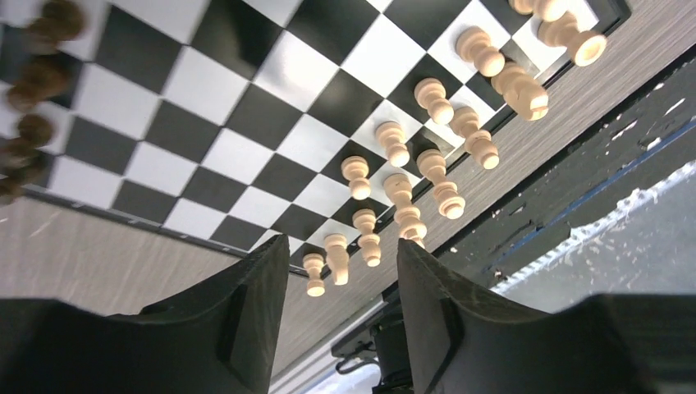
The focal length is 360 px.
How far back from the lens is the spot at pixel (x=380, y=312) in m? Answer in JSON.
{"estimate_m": 0.408}
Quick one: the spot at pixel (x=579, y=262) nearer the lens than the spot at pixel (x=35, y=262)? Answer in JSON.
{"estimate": false}
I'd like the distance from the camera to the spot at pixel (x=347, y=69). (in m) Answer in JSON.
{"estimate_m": 0.180}
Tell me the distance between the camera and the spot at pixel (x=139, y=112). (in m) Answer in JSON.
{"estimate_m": 0.180}
